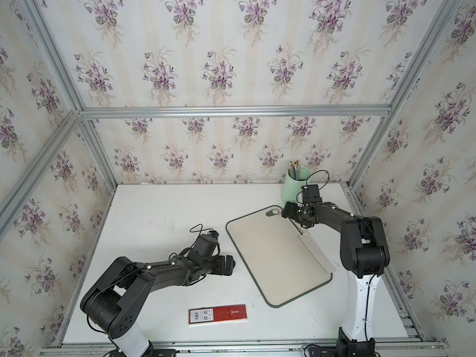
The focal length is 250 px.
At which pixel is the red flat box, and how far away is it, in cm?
(211, 314), 82.3 cm
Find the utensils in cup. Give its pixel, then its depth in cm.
(294, 167), 104.9 cm
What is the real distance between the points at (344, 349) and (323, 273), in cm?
29.9
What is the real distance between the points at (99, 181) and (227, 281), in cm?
73.7
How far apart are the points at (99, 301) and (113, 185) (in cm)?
87.5
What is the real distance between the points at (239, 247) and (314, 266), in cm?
29.3
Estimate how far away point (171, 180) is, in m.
1.251
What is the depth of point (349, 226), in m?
0.605
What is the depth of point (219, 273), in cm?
82.9
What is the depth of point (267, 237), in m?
1.015
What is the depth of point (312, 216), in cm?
81.2
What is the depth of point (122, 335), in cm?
47.8
